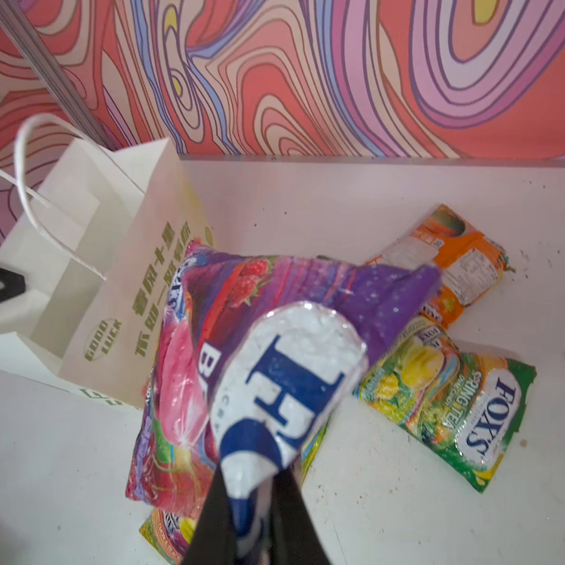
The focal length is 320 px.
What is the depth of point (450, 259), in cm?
40.6
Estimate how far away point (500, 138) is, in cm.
50.1
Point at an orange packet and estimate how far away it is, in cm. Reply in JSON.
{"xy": [446, 242], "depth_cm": 41.9}
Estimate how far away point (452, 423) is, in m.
0.330
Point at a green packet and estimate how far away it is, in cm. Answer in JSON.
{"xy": [452, 395], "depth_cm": 33.7}
